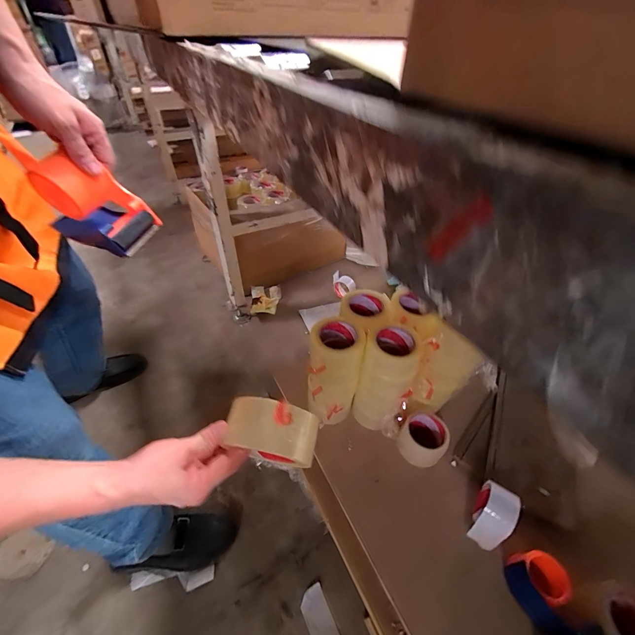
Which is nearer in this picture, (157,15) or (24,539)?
(157,15)

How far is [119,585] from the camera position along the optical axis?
24.97 inches

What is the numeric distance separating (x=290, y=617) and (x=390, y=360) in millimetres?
546

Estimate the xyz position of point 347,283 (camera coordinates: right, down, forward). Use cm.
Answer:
(12.5, -14.2, 126.0)

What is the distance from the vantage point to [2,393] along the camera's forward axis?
0.344 metres

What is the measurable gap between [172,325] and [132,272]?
360 mm

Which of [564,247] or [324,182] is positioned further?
[324,182]

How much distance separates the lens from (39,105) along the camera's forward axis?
0.318 m

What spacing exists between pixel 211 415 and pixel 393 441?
530mm

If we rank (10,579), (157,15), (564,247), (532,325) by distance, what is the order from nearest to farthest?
(564,247) < (532,325) < (157,15) < (10,579)

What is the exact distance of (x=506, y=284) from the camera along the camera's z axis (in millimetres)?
159

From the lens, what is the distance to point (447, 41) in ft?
0.625

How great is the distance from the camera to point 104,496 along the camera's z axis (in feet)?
0.925

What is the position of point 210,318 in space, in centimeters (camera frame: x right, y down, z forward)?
(-41.0, 0.3, 117.1)

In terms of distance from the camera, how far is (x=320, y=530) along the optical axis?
2.273 ft

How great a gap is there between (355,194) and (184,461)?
30.9cm

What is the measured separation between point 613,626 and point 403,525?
1.036 feet

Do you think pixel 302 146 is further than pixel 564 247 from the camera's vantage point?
Yes

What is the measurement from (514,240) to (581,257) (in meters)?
0.028

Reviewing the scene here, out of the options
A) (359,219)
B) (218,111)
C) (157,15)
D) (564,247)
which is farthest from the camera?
(157,15)

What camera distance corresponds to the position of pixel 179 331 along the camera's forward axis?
3.717 feet

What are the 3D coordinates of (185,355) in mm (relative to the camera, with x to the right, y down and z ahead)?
(-458, 132, 1055)

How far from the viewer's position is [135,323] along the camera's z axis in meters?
1.136
